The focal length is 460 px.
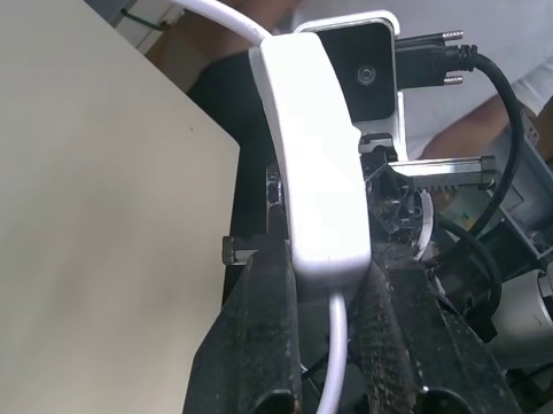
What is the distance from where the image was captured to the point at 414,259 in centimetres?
8.0

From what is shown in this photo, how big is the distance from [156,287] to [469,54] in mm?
244

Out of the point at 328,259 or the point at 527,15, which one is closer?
the point at 328,259

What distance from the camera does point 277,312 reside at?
0.068 m

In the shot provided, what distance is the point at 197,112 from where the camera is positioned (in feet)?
2.034

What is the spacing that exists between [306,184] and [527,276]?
0.335 metres

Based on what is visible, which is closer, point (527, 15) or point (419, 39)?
point (419, 39)

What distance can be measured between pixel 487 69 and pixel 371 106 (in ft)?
0.184

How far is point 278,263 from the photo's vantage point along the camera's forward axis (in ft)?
0.259

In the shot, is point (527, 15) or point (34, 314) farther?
point (527, 15)

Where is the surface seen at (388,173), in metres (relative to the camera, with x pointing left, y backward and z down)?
(-0.042, -0.171, -0.013)

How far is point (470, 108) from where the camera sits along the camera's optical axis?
78.0cm

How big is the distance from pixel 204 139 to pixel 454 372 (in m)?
0.529

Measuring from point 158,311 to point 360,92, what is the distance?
200 millimetres

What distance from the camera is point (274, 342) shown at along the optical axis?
2.50 inches

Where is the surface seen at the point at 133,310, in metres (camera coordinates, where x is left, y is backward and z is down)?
(0.092, -0.291, 0.067)

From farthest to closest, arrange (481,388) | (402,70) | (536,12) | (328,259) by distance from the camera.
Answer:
1. (536,12)
2. (402,70)
3. (328,259)
4. (481,388)

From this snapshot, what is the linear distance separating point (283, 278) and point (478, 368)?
3.2cm

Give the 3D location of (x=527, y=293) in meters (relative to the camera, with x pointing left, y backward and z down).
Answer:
(-0.190, -0.336, 0.065)

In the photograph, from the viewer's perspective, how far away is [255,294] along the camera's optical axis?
0.072 meters

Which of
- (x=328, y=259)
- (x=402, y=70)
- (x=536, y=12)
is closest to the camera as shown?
(x=328, y=259)

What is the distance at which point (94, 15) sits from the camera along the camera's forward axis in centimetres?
55.4

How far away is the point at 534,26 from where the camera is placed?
728 millimetres
